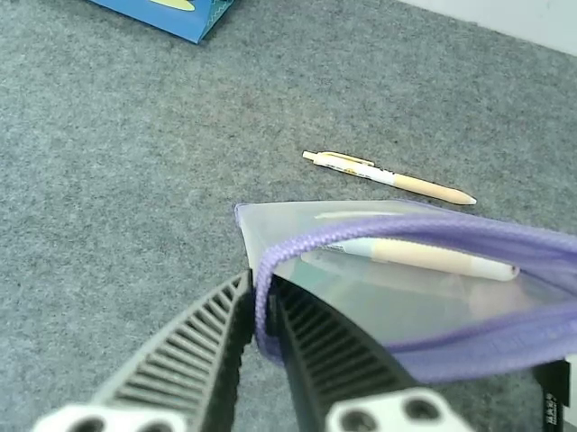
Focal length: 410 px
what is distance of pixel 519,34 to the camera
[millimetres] Looks like 416 millimeters.
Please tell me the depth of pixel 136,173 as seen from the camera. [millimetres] Estimated at 323 millimeters.
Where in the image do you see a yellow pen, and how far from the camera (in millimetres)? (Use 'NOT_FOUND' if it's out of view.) 388,175, 330 millimeters
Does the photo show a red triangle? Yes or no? no
